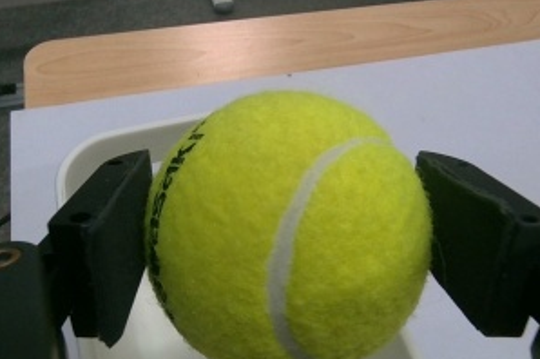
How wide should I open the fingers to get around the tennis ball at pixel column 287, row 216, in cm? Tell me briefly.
About 5 cm.

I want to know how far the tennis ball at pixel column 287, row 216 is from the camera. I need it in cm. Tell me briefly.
6 cm from the camera.

